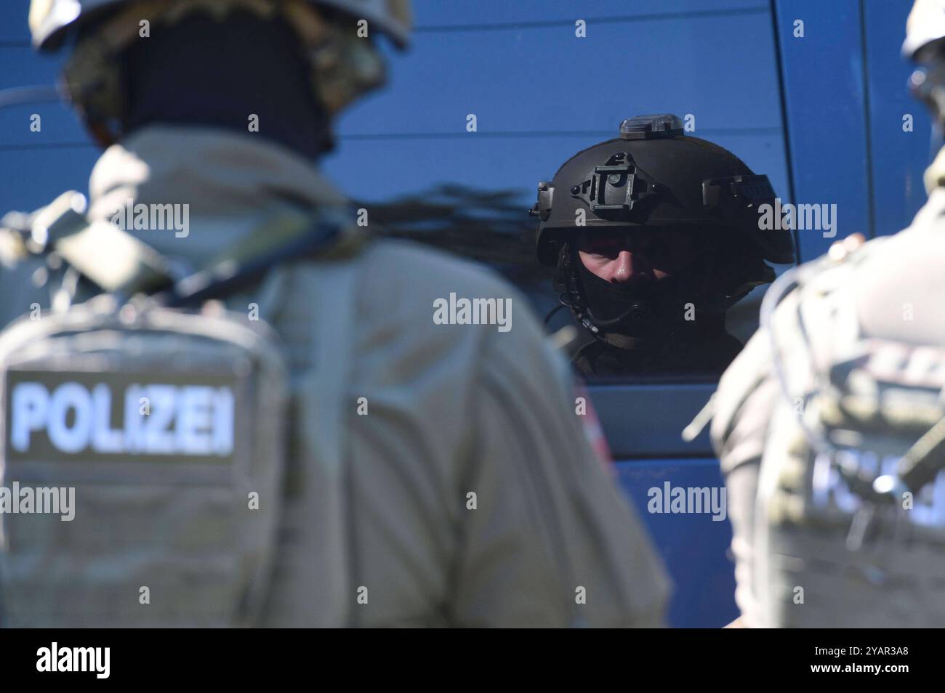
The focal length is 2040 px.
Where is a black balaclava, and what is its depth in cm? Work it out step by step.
Position in the image: (227, 80)
Edges: (123, 57), (327, 114)
Size in pixels = sqrt((327 - 123)**2 + (114 - 57)**2) = 212 px
Actual size ~ 17.5 cm
Depth = focal length * actual size / size in pixels = 2040 * 17.5 / 212 = 168.4 cm
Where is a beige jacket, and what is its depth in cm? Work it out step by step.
Position in the image: (410, 419)
Edges: (155, 131), (580, 622)
Size in pixels = sqrt((580 - 155)**2 + (622 - 131)**2) = 649 px
Actual size ~ 52.3 cm
Depth = focal length * actual size / size in pixels = 2040 * 52.3 / 649 = 164.4 cm
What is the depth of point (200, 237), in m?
1.654
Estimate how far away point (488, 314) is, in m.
1.671
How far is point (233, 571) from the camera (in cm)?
158.7
